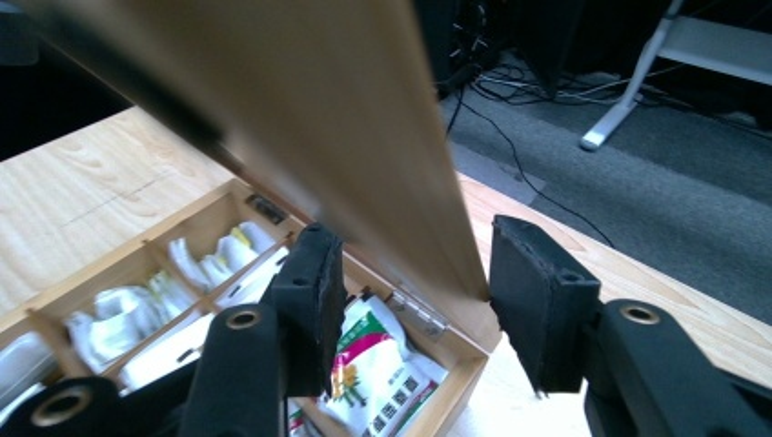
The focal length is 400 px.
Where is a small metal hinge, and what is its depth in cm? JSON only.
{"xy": [408, 308], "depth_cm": 23.5}
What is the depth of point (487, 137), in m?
1.592
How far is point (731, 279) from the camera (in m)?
1.131
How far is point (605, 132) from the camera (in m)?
1.565
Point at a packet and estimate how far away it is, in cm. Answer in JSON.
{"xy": [386, 377], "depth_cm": 22.2}
